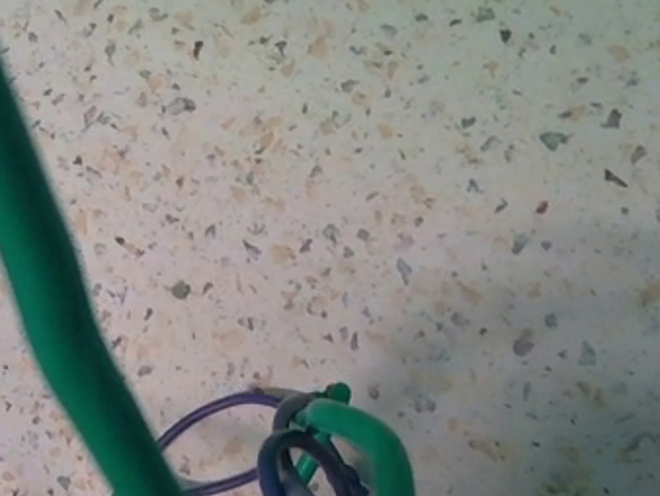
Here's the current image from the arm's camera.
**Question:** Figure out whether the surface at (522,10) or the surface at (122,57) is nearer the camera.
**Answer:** surface at (522,10)

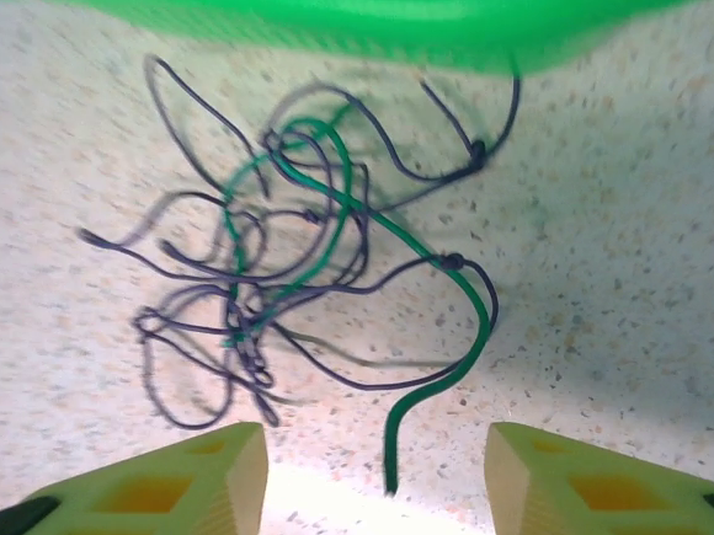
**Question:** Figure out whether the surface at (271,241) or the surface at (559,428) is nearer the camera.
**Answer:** surface at (559,428)

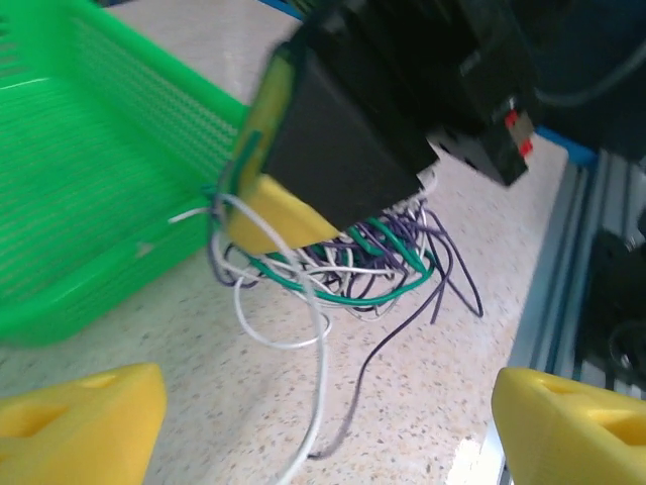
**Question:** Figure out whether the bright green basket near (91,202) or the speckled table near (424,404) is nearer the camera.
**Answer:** speckled table

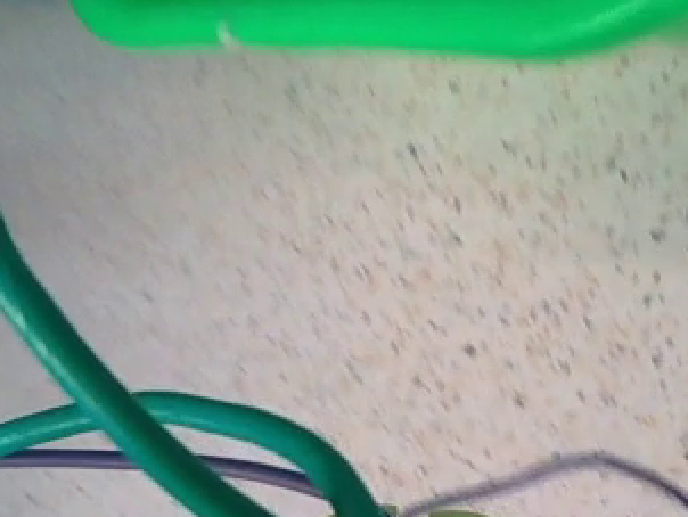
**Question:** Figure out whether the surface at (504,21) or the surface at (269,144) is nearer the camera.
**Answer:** surface at (504,21)

